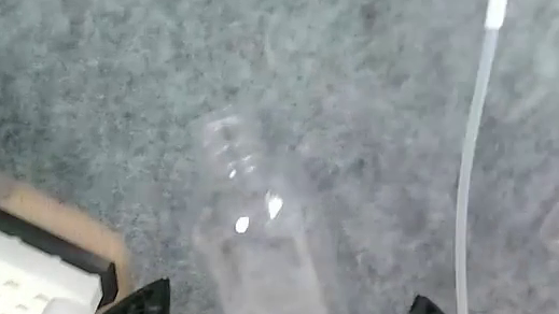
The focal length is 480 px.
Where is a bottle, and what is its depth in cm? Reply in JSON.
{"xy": [249, 236], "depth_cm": 17.6}
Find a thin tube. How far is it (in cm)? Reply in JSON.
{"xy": [490, 33], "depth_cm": 14.3}
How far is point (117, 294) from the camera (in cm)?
19.0
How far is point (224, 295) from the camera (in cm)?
18.9
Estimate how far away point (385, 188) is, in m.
0.166
